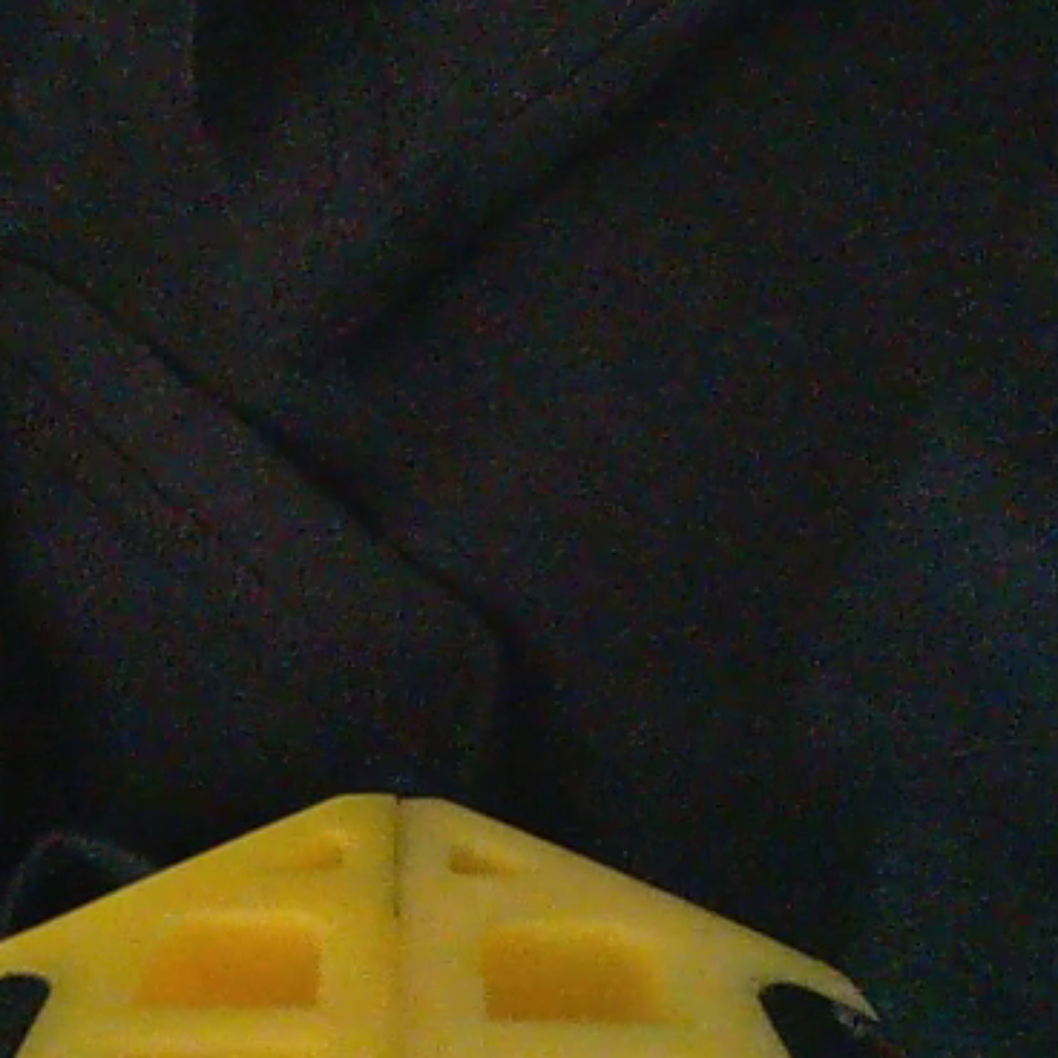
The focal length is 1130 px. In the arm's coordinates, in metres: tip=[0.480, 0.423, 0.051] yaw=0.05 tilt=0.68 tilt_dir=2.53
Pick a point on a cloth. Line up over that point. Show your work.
Cloth: at (769, 334)
Going straight down, the gripper lands at: (537, 765)
Gap right in the picture: about 0.022 m
Gap up in the picture: about 0.043 m
Picture right, in the arm's axes = (cos(yaw), sin(yaw)) = (cos(0.05), sin(0.05)) = (0.999, 0.050)
Picture up, in the arm's axes = (-sin(yaw), cos(yaw)) = (-0.050, 0.999)
Move = gap right * picture right + gap up * picture up = 0.022 * (0.999, 0.050) + 0.043 * (-0.050, 0.999) = (0.020, 0.044) m
Target = tip + move = (0.480, 0.423) + (0.020, 0.044) = (0.500, 0.467) m
Length of the move = sqrt(0.020^2 + 0.044^2) = 0.048 m
Lined up to begin with (within 0.02 m)? 0.048 >= 0.02, so no
